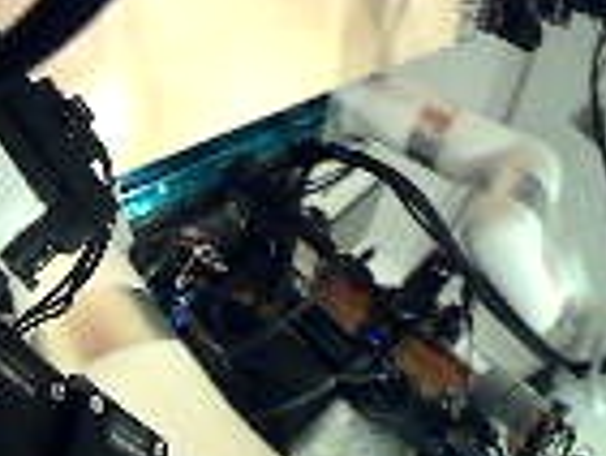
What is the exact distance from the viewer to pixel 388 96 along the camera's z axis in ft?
1.44

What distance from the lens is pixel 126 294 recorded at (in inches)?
7.05

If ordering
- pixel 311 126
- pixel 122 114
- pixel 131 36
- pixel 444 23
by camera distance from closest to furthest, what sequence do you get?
pixel 131 36
pixel 122 114
pixel 311 126
pixel 444 23

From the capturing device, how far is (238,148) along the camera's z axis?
0.38 meters

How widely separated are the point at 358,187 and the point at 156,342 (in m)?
1.28

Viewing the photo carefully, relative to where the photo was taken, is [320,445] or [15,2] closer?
[15,2]

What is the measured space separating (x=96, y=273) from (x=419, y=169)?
1373 millimetres

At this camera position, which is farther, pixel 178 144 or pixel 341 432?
pixel 341 432

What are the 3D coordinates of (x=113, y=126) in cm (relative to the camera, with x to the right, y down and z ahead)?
(-12.1, -6.6, 18.1)

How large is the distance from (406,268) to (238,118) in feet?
5.07

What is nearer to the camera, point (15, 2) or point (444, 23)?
point (15, 2)

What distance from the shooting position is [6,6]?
0.09m

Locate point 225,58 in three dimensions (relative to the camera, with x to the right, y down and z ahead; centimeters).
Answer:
(-5.1, -12.8, 22.1)

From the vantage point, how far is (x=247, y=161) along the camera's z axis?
0.40 metres

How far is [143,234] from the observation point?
33.8 cm

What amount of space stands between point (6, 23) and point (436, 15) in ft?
2.04

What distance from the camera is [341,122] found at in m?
0.49

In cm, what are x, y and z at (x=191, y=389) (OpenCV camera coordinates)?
(-5.1, 8.5, 15.6)

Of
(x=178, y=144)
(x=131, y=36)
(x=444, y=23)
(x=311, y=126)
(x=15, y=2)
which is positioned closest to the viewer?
(x=15, y=2)

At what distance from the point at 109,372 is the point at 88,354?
16mm

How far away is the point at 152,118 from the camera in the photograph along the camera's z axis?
0.664 ft

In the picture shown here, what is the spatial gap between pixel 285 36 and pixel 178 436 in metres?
0.29

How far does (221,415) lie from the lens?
0.15 m
